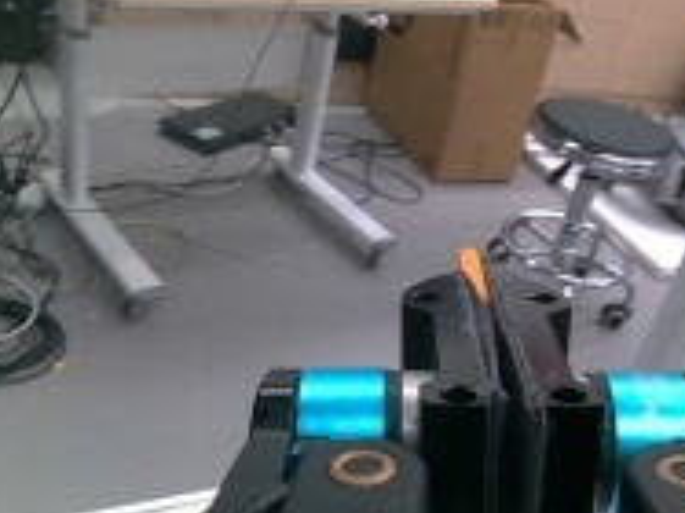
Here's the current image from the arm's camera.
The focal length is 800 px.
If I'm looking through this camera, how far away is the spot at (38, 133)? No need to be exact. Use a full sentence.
The estimated depth of the spot at (38, 133) from the camera is 2.1 metres.

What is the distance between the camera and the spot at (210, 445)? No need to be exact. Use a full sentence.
The camera is separated from the spot at (210, 445) by 1.3 metres.

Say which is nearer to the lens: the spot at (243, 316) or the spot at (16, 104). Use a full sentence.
Of the spot at (243, 316) and the spot at (16, 104), the lower depth value goes to the spot at (243, 316).

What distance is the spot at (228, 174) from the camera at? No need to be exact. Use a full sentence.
In this image, the depth of the spot at (228, 174) is roughly 2.1 metres.

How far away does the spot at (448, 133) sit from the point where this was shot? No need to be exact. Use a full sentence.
The spot at (448, 133) is at a depth of 2.2 metres.

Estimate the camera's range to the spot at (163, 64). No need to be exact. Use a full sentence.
Along the camera's viewing axis, the spot at (163, 64) is 1.8 metres out.

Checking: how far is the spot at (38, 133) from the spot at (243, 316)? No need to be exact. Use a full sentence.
A string stretched from the spot at (38, 133) to the spot at (243, 316) would measure 0.8 metres.

